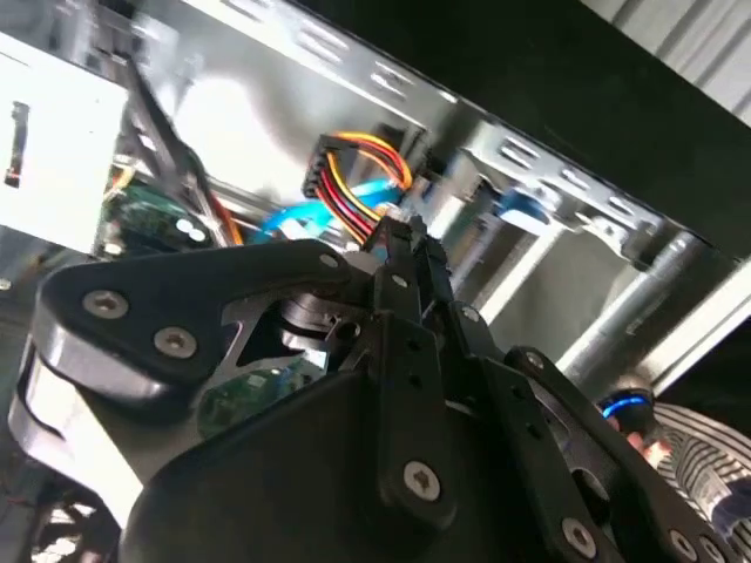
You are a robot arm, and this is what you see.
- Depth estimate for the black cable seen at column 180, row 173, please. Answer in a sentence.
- Measured from the camera, the black cable seen at column 180, row 173 is 19.5 cm away.
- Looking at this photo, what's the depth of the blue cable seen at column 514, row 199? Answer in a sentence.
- The z-distance from the camera to the blue cable seen at column 514, row 199 is 16.8 cm.
